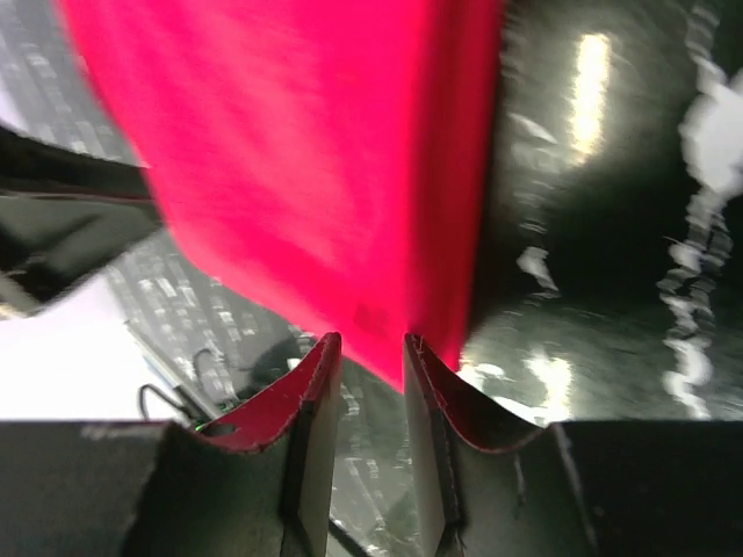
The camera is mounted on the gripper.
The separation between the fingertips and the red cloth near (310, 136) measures seven centimetres.
